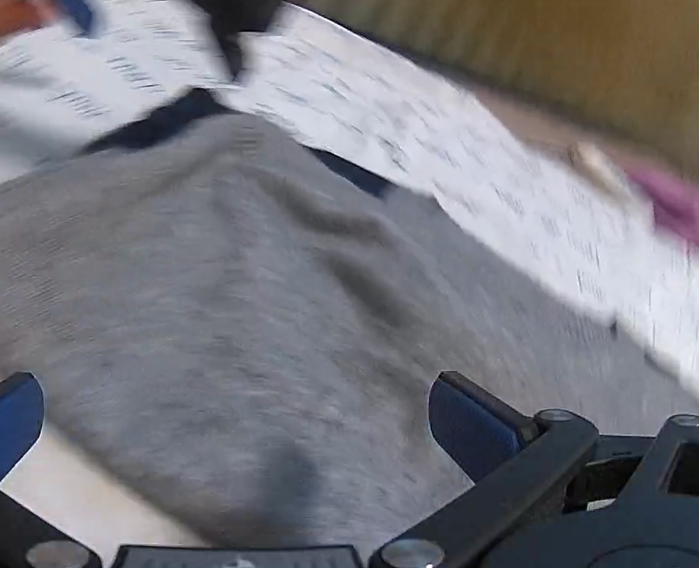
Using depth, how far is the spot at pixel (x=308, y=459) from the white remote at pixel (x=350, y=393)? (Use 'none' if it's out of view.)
none
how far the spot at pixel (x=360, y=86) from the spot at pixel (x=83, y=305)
Approximately 45.8 cm.
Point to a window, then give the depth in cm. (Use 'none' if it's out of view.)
none
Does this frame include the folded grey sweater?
yep
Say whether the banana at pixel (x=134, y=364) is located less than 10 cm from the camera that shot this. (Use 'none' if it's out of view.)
none
